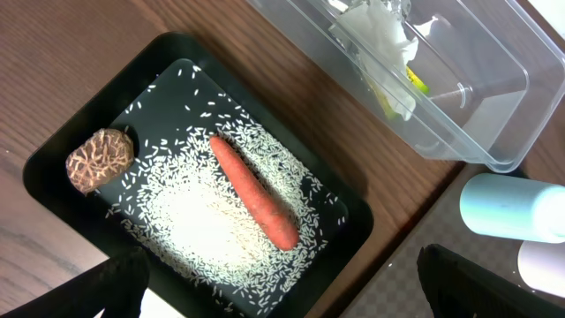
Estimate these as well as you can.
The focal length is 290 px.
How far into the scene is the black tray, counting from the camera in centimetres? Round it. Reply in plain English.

The black tray sits 27 cm from the camera.

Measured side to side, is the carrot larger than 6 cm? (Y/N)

N

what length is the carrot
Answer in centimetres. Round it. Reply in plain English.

Taking its longest dimension, the carrot measures about 13 cm.

